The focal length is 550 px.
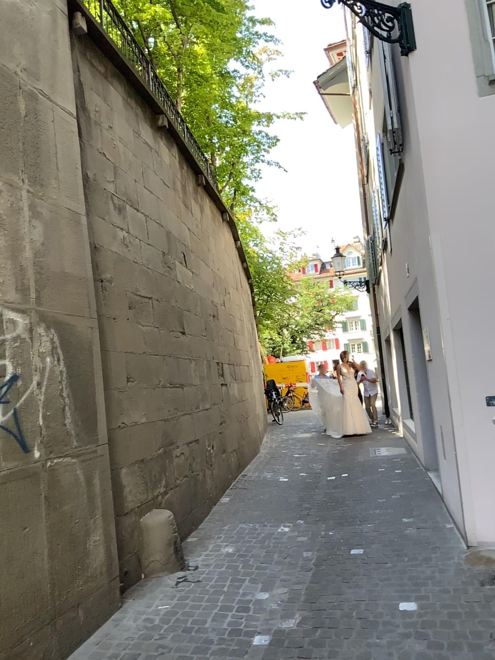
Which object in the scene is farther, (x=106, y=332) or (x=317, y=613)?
(x=106, y=332)

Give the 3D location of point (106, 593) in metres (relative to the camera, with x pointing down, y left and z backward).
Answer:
(1.76, 0.95, -3.65)

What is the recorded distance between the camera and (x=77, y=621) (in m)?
3.31

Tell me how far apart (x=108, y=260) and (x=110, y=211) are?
53cm

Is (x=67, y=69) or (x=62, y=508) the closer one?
(x=62, y=508)

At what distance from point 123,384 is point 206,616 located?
1817 millimetres

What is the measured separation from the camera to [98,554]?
11.9ft

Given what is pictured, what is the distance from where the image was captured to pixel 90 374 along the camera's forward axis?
12.5ft

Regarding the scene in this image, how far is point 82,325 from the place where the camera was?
379 cm

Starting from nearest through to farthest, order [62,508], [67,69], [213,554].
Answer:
[62,508] → [67,69] → [213,554]

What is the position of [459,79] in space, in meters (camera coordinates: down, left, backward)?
(-1.99, -1.69, -4.42)

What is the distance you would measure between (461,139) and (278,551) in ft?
12.1

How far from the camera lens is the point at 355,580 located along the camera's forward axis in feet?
12.7

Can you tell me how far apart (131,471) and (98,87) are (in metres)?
3.39

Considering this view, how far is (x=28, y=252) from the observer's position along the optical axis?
332 centimetres

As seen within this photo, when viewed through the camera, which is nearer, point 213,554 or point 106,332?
point 106,332

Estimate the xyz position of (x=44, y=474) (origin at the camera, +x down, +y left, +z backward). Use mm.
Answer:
(841, 1177, -3168)

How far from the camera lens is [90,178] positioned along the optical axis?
443 cm

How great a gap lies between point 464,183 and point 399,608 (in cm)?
314

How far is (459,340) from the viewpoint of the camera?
418 centimetres

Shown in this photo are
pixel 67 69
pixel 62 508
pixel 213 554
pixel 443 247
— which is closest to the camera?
pixel 62 508

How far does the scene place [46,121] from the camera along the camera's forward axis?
3695mm

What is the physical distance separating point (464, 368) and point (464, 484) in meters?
0.85
